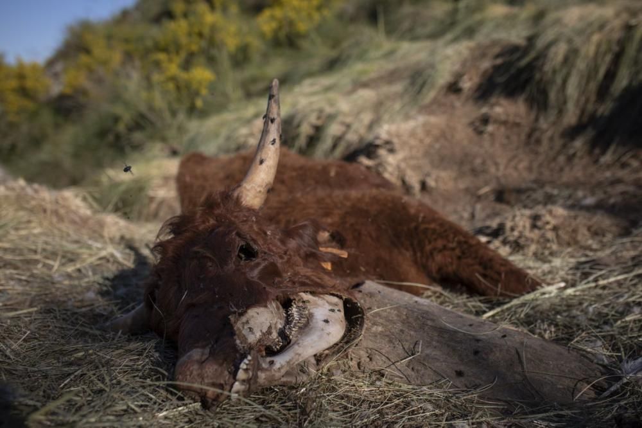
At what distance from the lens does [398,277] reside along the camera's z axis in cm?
265

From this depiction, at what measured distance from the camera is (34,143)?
16172mm

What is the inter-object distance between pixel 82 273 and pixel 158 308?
188 centimetres

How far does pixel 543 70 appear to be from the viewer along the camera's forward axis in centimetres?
509

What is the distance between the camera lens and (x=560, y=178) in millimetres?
4430

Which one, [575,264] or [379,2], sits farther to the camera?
[379,2]

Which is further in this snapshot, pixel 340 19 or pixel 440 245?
pixel 340 19

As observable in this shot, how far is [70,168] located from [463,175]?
1055cm

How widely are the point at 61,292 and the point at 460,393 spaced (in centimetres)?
253

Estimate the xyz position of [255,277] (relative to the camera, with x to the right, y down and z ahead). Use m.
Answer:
(-0.25, 0.24, 1.82)

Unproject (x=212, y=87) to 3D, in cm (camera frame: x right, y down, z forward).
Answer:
(-249, -290, 1102)

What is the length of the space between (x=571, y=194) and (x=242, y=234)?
10.7 feet

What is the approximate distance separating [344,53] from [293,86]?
129 cm

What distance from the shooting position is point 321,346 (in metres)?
1.64

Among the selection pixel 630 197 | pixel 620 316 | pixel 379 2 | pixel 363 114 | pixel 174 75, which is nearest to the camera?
pixel 620 316

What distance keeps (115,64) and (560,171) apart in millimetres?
12814

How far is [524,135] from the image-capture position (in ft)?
16.7

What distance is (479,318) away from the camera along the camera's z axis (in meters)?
2.35

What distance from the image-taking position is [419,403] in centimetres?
171

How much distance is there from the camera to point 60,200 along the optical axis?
486 centimetres

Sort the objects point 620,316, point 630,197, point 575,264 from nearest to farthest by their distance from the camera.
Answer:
point 620,316 → point 575,264 → point 630,197

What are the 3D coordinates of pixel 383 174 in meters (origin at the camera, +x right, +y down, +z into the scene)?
(0.68, -0.43, 5.18)
